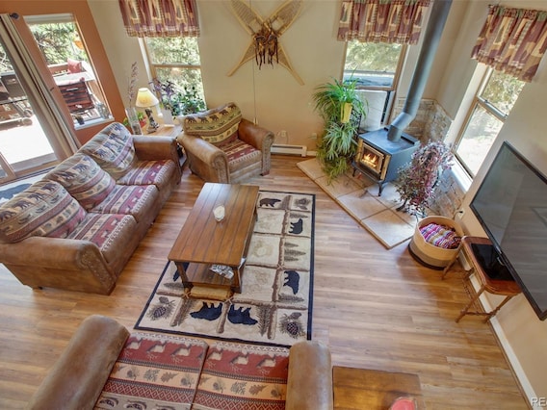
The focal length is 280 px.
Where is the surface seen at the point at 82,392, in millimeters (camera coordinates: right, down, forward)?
(-1033, 1016, 1548)

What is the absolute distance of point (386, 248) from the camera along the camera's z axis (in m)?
2.95

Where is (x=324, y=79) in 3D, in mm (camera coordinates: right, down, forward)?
(701, -1725, 3774)

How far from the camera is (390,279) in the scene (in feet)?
8.69

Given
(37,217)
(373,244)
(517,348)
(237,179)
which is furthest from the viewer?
(237,179)

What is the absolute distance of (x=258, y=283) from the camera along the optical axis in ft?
8.65

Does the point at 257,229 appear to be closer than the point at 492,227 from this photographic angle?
No

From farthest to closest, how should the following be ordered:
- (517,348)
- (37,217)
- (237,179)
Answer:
(237,179) > (37,217) > (517,348)

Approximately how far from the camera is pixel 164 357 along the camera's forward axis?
1.86 m

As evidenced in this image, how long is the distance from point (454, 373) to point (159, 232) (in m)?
3.05

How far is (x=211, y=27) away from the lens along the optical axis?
358 cm

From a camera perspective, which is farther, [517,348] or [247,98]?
[247,98]

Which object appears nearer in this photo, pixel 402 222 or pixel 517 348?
pixel 517 348

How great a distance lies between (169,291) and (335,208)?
6.89 ft

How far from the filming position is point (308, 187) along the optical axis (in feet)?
12.6

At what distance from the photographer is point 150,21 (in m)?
3.49

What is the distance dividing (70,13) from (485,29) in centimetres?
472

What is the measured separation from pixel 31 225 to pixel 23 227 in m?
0.05

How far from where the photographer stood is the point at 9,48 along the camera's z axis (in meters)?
3.43

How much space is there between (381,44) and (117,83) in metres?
3.78

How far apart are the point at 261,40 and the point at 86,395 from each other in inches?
150

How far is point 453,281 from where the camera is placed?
262cm

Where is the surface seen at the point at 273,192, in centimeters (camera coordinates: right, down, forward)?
(1, -18, 375)
